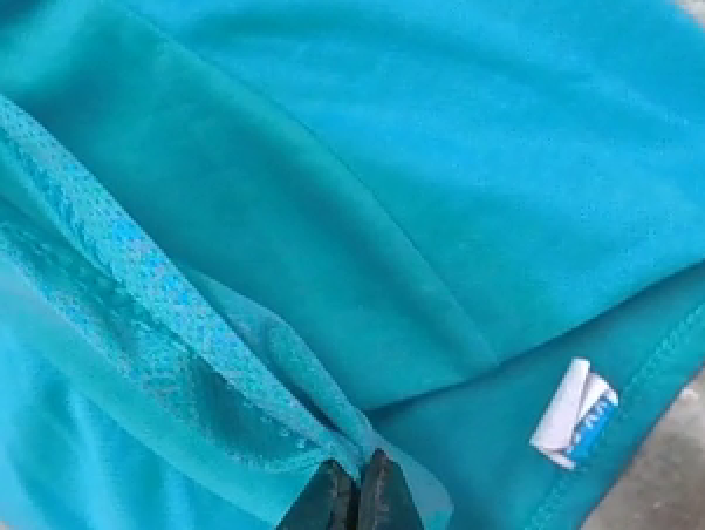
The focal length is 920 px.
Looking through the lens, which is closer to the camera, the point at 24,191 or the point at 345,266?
the point at 24,191

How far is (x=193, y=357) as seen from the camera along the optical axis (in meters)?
0.17

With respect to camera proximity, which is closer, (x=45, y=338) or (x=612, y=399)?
(x=45, y=338)

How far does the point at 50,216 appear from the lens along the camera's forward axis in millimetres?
183

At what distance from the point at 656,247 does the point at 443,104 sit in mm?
66

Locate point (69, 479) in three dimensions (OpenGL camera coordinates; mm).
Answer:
(-74, -56, -241)

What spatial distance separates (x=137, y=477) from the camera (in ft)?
0.76

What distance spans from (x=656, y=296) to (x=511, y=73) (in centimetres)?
7.0

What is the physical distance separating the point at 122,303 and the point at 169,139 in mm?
82

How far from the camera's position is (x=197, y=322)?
161mm

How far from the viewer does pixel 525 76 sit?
0.24 metres

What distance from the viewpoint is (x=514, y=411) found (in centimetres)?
24.6

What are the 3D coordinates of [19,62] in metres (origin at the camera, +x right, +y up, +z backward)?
(-0.085, 0.051, -0.247)

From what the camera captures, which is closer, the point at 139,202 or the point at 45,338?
the point at 45,338

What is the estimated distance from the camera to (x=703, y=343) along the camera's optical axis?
0.802ft

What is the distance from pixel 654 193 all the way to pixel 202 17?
12.5 cm

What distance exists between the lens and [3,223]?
7.47 inches

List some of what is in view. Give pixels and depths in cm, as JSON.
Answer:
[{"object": "teal cloth", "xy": [331, 90], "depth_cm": 24.7}, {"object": "small white label", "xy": [575, 413], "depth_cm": 24.1}]
